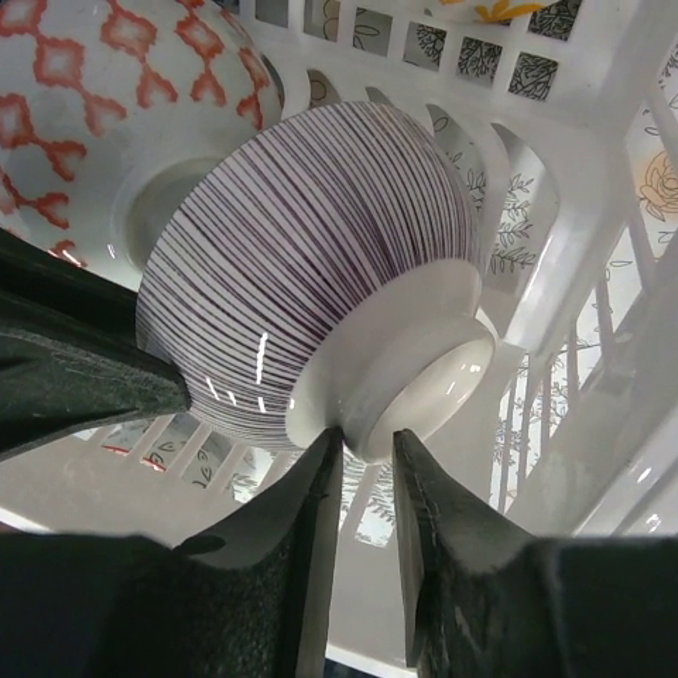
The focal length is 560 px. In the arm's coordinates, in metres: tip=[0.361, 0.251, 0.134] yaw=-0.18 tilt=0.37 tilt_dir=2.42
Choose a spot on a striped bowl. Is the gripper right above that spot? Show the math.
Striped bowl: pixel (310, 293)
Spot straight below the gripper: (366, 415)
Gap right in the picture ≈ -0.013 m
Gap up in the picture ≈ 0.038 m
Picture right, in the arm's axes = (cos(yaw), sin(yaw)) = (cos(-0.18), sin(-0.18)) = (0.984, -0.179)
Picture up, in the arm's axes = (-sin(yaw), cos(yaw)) = (0.179, 0.984)
Move = gap right × picture right + gap up × picture up = -0.013 × (0.984, -0.179) + 0.038 × (0.179, 0.984) = (-0.006, 0.040) m
Target = tip + move = (0.361, 0.251) + (-0.006, 0.040) = (0.355, 0.291) m
Distance to move = √((-0.006)² + 0.040²) = 0.040 m
Lined up (within 0.02 m)? 0.040 ≥ 0.02, so no
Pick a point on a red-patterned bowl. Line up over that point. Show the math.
Red-patterned bowl: pixel (92, 109)
Spot straight below the gripper: (366, 415)
Gap right in the picture ≈ -0.088 m
Gap up in the picture ≈ 0.065 m
Picture right, in the arm's axes = (cos(yaw), sin(yaw)) = (cos(-0.18), sin(-0.18)) = (0.984, -0.179)
Picture up, in the arm's axes = (-sin(yaw), cos(yaw)) = (0.179, 0.984)
Move = gap right × picture right + gap up × picture up = -0.088 × (0.984, -0.179) + 0.065 × (0.179, 0.984) = (-0.075, 0.080) m
Target = tip + move = (0.361, 0.251) + (-0.075, 0.080) = (0.286, 0.331) m
Distance to move = √((-0.075)² + 0.080²) = 0.110 m
Lined up to begin with (within 0.02 m)? 0.110 ≥ 0.02, so no
